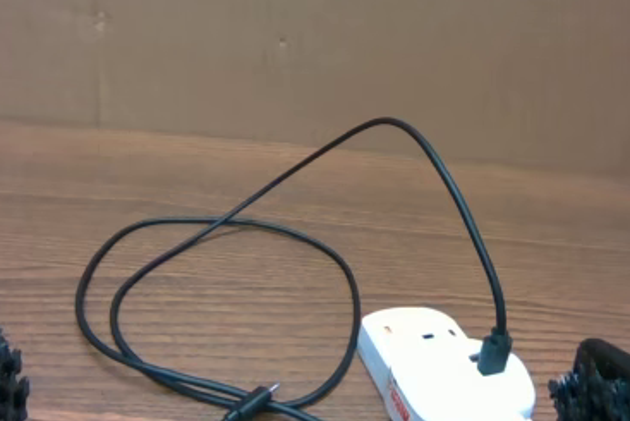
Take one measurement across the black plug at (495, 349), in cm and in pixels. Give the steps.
Physical size ≈ 2.1 cm
Endpoints: (490, 373), (500, 331)
Size in pixels = sqrt((500 - 490)^2 + (373 - 331)^2) = 43 px
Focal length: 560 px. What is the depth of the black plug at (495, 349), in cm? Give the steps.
Depth = focal length * physical size / size in pixels = 560 * 2.1 / 43 = 27.3 cm
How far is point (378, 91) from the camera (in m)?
0.61
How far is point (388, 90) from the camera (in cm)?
61.3
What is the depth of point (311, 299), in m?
0.39
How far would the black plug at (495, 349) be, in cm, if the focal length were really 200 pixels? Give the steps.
Depth = focal length * physical size / size in pixels = 200 * 2.1 / 43 = 9.8 cm
